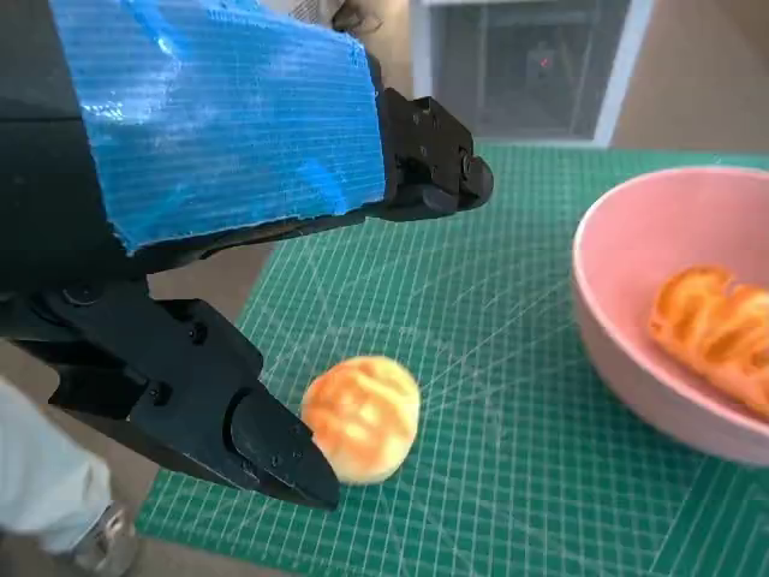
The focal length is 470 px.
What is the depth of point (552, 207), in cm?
44.3
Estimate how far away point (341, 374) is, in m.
0.296
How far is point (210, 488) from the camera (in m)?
0.297
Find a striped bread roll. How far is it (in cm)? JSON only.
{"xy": [362, 405], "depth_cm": 27.6}
